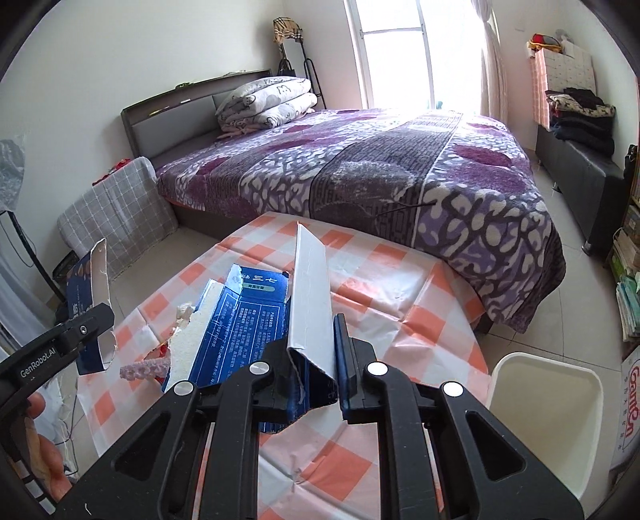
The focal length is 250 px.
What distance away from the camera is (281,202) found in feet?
2.146

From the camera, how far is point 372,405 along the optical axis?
0.063 m

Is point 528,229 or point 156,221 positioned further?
point 156,221

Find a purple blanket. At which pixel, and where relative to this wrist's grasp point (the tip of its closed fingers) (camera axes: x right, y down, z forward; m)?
[380,168], offset (0.138, -0.250, 0.401)

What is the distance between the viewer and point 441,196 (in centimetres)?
42.1

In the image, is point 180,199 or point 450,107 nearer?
point 180,199

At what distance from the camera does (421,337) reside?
0.304 m

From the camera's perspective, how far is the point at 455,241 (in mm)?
413

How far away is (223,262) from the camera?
503 millimetres

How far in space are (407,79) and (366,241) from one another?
2.395m

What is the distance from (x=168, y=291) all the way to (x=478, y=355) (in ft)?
1.947

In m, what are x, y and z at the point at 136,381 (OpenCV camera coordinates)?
(-0.314, 0.206, 0.296)

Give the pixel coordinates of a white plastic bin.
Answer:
(548,404)

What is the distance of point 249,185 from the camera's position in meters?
0.714

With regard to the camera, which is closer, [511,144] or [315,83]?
[511,144]

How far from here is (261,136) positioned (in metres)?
1.332

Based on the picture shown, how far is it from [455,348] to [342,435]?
0.190 m

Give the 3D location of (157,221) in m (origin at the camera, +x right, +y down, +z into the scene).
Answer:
(-0.976, -0.238, 1.240)

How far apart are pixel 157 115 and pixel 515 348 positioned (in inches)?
89.24
